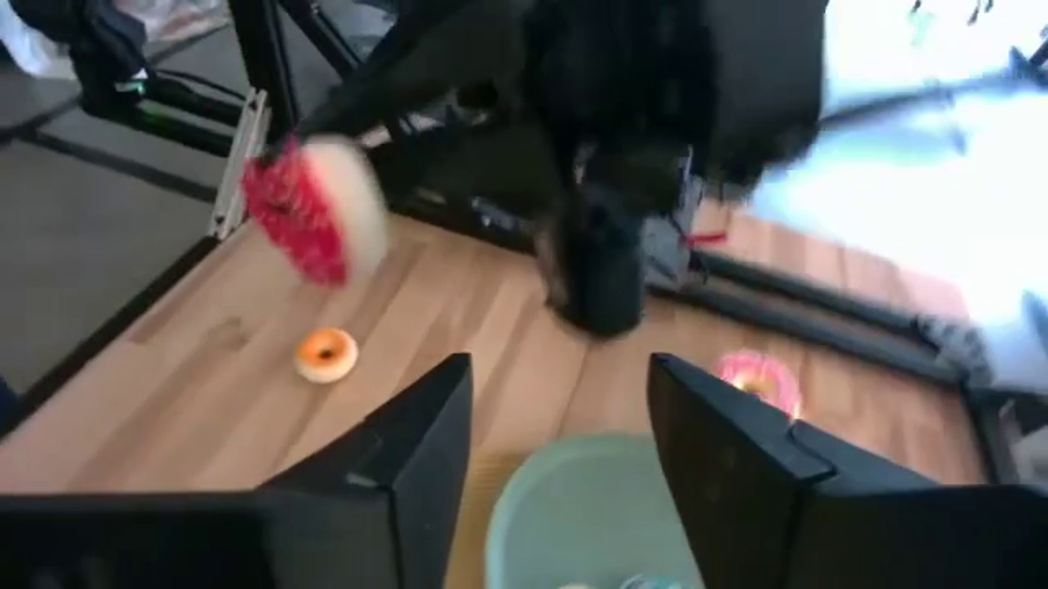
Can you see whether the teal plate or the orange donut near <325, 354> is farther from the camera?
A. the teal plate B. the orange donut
B. the orange donut

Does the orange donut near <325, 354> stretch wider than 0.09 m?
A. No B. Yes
A. No

